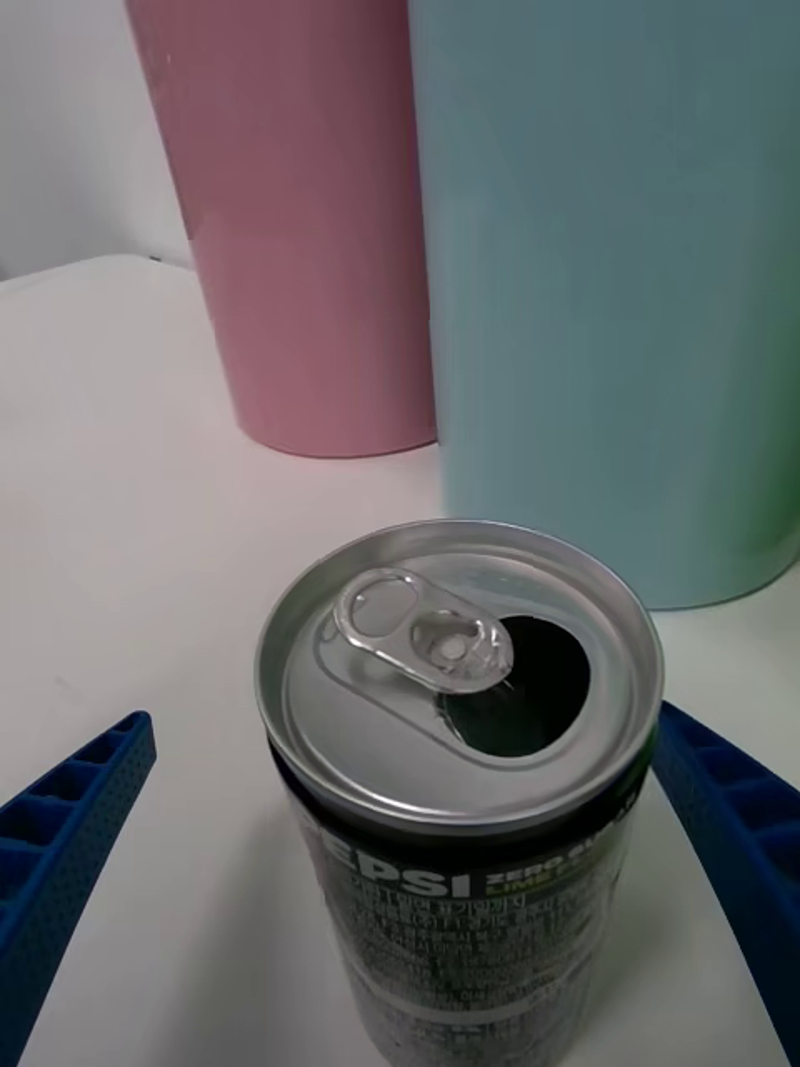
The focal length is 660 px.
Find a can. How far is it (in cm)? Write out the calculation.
Pixel: (465, 764)
Edges: (290, 793), (637, 793)
Span in pixels = 637 - 290 = 347 px
Real span ≈ 4.1 cm
Depth = focal length × real span / span in pixels = 660 × 4.1 / 347 = 7.8 cm
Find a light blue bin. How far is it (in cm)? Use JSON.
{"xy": [615, 245], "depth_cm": 15.9}
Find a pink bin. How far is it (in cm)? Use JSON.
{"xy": [295, 172], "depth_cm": 24.6}
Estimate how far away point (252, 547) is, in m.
0.28
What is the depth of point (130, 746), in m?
0.13
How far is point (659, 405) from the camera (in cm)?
18.1
